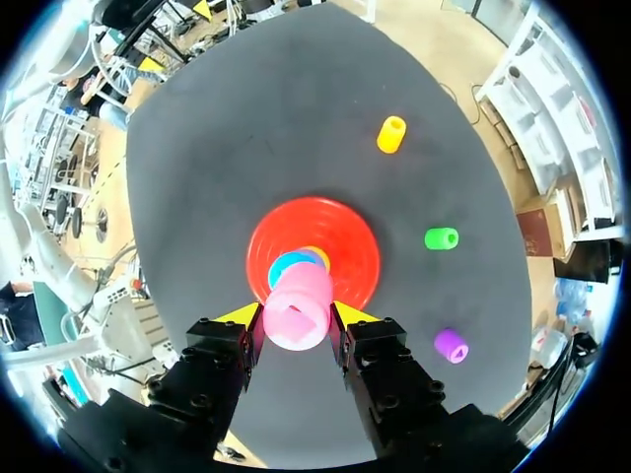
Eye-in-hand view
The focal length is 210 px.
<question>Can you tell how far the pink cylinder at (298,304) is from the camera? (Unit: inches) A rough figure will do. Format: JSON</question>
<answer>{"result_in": 4}</answer>
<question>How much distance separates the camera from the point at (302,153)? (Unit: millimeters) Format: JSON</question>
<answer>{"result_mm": 279}</answer>
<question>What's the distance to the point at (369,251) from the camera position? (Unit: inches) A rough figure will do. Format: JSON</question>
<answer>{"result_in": 9}</answer>
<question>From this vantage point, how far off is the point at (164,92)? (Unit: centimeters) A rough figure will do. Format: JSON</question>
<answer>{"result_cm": 36}</answer>
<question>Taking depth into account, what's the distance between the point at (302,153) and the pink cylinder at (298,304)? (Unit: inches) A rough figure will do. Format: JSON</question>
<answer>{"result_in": 9}</answer>
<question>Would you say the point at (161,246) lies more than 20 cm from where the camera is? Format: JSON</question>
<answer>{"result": true}</answer>
